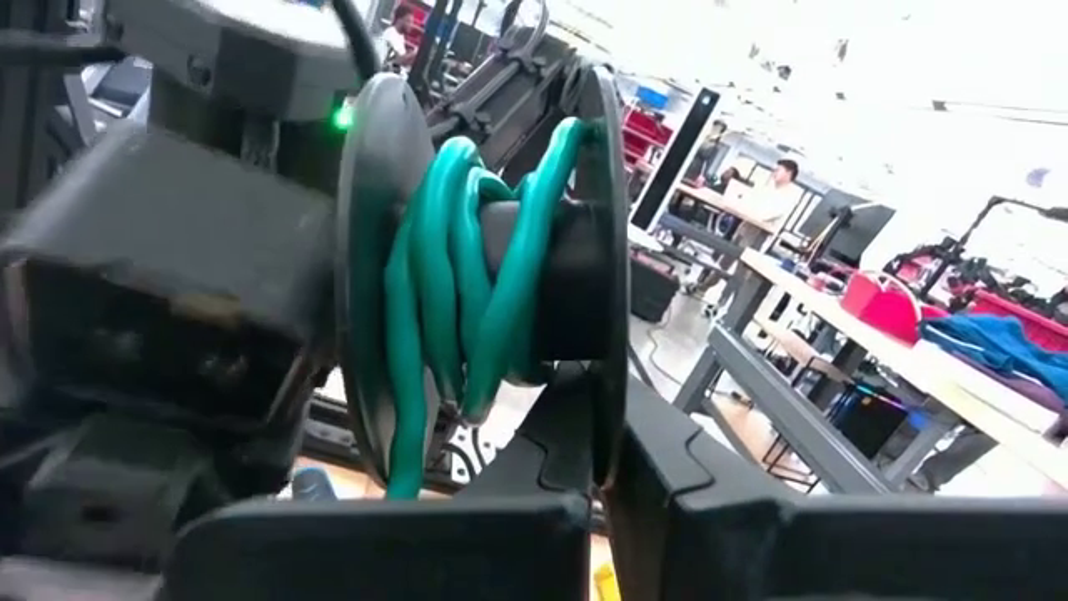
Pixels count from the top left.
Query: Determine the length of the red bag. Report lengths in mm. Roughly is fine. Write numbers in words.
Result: two hundred seven millimetres
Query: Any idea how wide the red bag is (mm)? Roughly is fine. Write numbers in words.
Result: one hundred thirty-six millimetres
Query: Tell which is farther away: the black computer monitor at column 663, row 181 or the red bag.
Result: the black computer monitor
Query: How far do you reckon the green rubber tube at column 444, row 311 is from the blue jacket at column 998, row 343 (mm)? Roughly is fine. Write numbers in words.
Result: one thousand five hundred twenty-seven millimetres
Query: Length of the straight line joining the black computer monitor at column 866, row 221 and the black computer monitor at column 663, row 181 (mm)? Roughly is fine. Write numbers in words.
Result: one thousand seven hundred thirty-two millimetres
